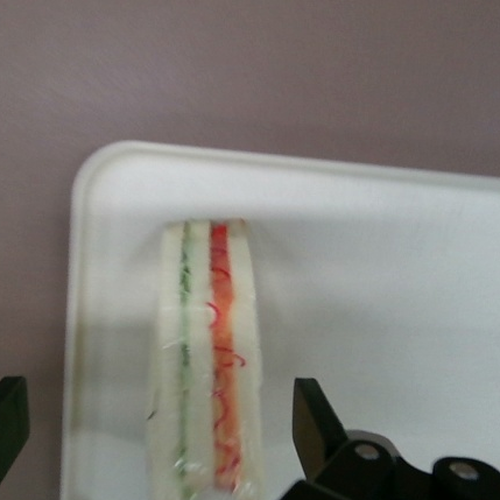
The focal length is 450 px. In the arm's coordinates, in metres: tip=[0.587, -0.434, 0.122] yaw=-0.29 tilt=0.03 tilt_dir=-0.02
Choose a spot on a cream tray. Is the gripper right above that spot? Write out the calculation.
Cream tray: pixel (403, 303)
Going straight down, the gripper lands at: (169, 322)
Gap right in the image: about 0.148 m
Gap up in the image: about -0.010 m, ignoring height (the point only appears above the landing spot because of the viewpoint)
Image right, in the arm's axes = (cos(yaw), sin(yaw)) = (cos(-0.29), sin(-0.29)) = (0.958, -0.286)
Image up, in the arm's axes = (-sin(yaw), cos(yaw)) = (0.286, 0.958)
Move = gap right * image right + gap up * image up = 0.148 * (0.958, -0.286) + (-0.010) * (0.286, 0.958) = (0.139, -0.052) m
New position = tip + move = (0.587, -0.434) + (0.139, -0.052) = (0.726, -0.486) m
Length of the move = sqrt(0.139^2 + (-0.052)^2) = 0.148 m
Lined up (within 0.02 m)? 0.148 >= 0.02, so no
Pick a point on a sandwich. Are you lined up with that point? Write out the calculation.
Sandwich: pixel (208, 349)
Going straight down, the gripper lands at: (169, 322)
Gap right in the image: about 0.018 m
Gap up in the image: about -0.009 m
Image right, in the arm's axes = (cos(yaw), sin(yaw)) = (cos(-0.29), sin(-0.29)) = (0.958, -0.286)
Image up, in the arm's axes = (-sin(yaw), cos(yaw)) = (0.286, 0.958)
Move = gap right * image right + gap up * image up = 0.018 * (0.958, -0.286) + (-0.009) * (0.286, 0.958) = (0.015, -0.014) m
New position = tip + move = (0.587, -0.434) + (0.015, -0.014) = (0.602, -0.448) m
Length of the move = sqrt(0.015^2 + (-0.014)^2) = 0.021 m
Lined up (within 0.02 m)? 0.021 >= 0.02, so no
